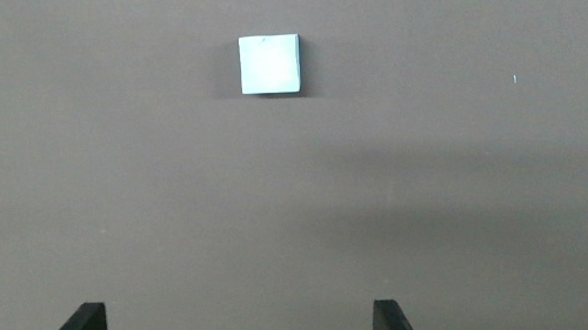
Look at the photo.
Question: Estimate the light blue block's real width, not how big it looks in the image. In cm, please. Roughly is fine. Just the number.
Answer: 6

Question: Quick one: depth of the light blue block? In cm, please. Roughly is fine. Just the number.
Answer: 49

